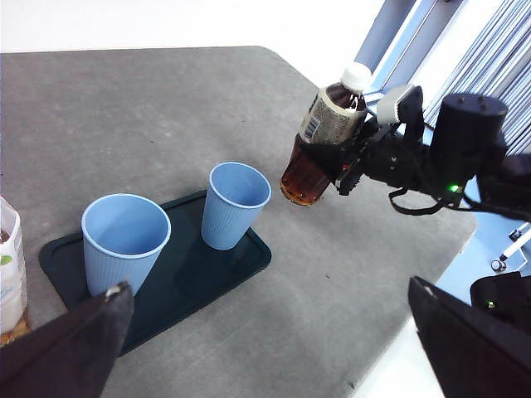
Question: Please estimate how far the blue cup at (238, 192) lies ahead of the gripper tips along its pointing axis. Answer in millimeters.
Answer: 399 millimeters

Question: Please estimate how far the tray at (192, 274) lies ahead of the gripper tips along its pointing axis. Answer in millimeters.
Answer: 324 millimeters

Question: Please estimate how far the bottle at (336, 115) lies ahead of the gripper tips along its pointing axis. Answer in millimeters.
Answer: 385 millimeters

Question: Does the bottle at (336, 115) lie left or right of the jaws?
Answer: Right

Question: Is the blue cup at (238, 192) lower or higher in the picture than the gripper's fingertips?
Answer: Higher

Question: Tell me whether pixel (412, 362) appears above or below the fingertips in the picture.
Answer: Below

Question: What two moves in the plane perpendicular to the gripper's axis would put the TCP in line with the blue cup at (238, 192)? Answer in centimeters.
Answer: 4.8 centimeters left, then 10.7 centimeters down

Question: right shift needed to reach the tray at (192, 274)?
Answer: Nope

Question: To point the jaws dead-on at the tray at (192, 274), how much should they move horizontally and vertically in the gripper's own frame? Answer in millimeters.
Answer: 105 millimeters left, then 194 millimeters down

